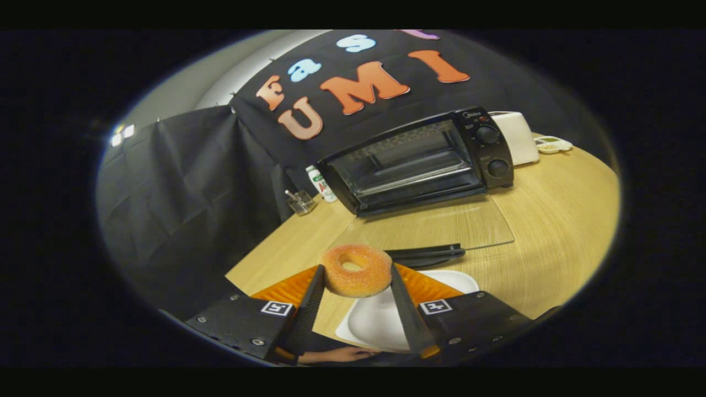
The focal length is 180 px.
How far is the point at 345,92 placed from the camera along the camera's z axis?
2.683 feet

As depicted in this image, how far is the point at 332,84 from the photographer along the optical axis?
79.8cm

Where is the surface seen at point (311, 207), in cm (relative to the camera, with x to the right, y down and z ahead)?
(-20.5, 0.6, 78.7)

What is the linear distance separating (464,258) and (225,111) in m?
1.803

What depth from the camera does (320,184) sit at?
708mm

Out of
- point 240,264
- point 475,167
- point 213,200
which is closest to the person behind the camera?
point 475,167

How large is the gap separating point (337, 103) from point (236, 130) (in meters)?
0.872

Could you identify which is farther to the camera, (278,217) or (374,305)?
(278,217)

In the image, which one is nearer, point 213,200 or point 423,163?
point 423,163

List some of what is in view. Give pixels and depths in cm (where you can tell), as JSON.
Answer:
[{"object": "counter", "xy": [551, 231]}, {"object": "black toaster oven", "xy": [419, 160], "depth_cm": 43.6}, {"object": "small glass jar", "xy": [301, 202]}, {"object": "sugar-dusted orange doughnut", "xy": [357, 270]}, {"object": "white appliance", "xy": [518, 136]}, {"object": "plain white plate", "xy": [375, 322], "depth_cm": 16.9}]

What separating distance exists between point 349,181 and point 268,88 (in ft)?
3.976

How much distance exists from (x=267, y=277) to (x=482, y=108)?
61.7 centimetres

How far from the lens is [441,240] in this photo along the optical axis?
0.261 metres

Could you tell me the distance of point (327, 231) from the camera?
19.60 inches

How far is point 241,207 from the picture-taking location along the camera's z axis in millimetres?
1004

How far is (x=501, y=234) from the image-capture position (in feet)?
0.644

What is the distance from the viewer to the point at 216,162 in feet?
2.941

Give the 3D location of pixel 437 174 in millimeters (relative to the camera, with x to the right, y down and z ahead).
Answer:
(146, -66, 307)
